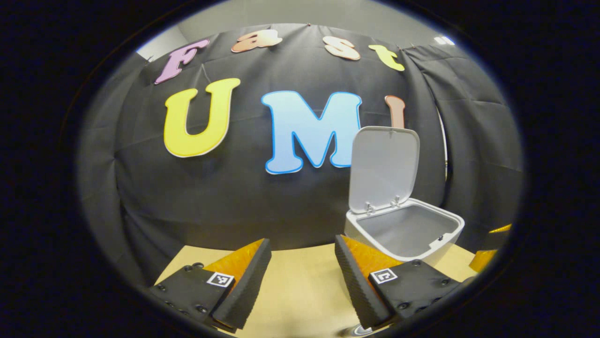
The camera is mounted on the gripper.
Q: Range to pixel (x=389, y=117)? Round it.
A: 19 inches
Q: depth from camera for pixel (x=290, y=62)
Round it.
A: 16 inches
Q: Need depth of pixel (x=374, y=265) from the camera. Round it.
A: 3 inches
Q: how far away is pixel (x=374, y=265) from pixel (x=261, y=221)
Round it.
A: 19 inches
